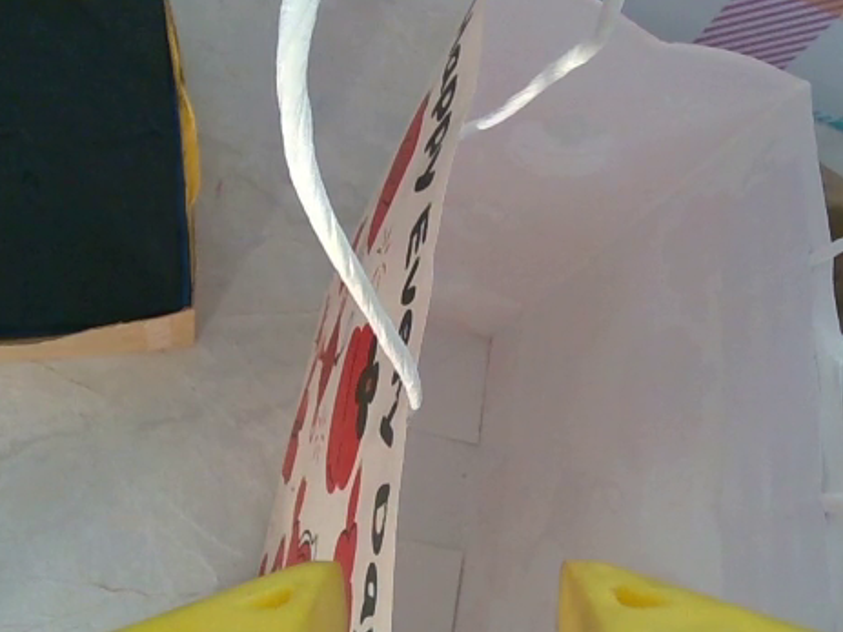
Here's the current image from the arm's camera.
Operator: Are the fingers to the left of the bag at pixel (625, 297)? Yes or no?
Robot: yes
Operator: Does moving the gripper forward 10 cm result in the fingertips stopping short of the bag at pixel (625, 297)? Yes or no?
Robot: yes
